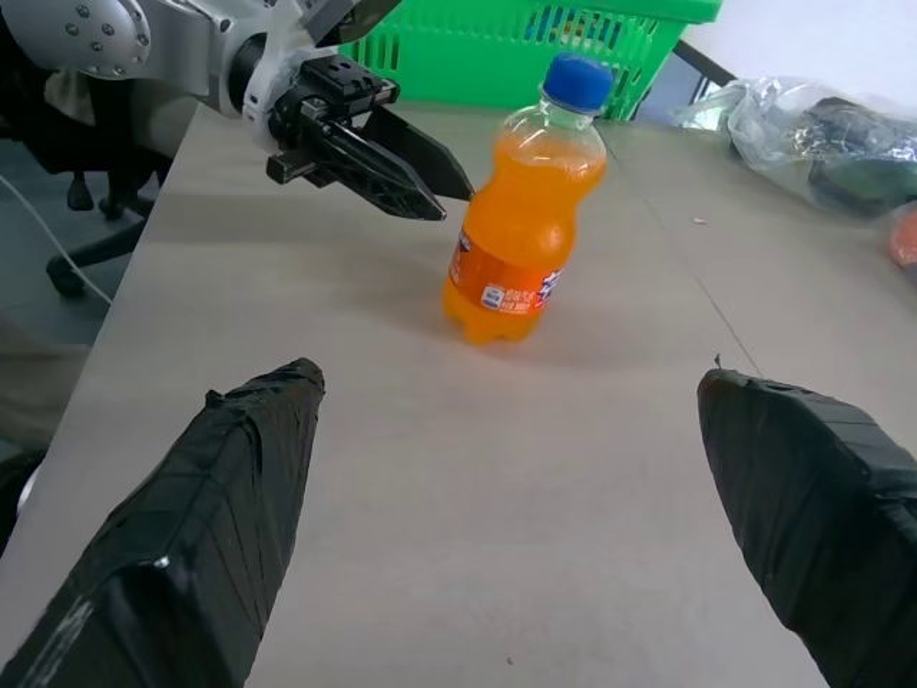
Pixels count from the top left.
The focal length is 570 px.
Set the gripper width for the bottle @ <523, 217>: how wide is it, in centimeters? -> I'd put it at 4.9 centimeters.
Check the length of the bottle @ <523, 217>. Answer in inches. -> I'd guess 6.1 inches.
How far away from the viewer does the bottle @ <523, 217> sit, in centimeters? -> Maybe 27.0 centimeters.
